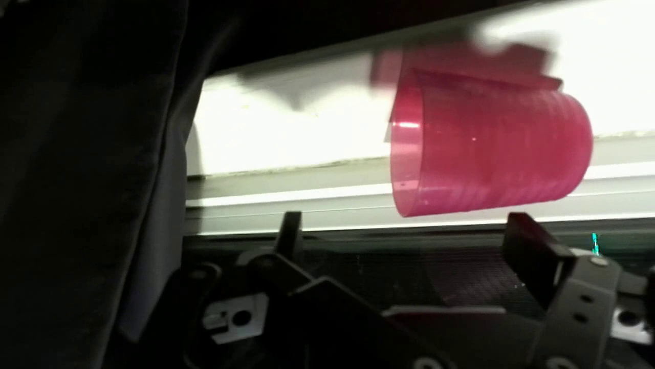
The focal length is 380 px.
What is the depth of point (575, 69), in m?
0.20
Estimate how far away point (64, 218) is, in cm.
20.8
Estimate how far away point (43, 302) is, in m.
0.19
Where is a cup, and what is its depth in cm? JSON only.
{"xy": [491, 146], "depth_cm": 17.3}
